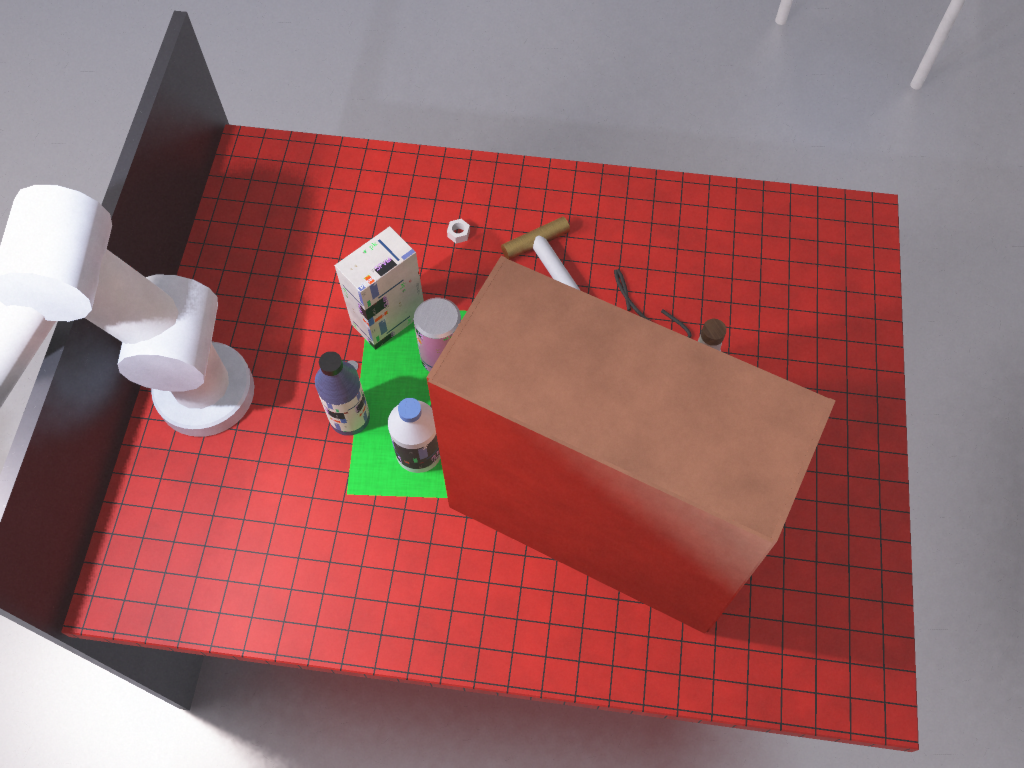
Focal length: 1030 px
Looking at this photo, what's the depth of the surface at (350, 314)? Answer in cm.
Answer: 153
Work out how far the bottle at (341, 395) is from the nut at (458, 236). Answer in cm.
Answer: 38
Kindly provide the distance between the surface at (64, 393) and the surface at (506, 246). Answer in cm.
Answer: 67
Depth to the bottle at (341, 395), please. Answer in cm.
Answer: 138
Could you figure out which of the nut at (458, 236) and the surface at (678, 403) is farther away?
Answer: nut at (458, 236)
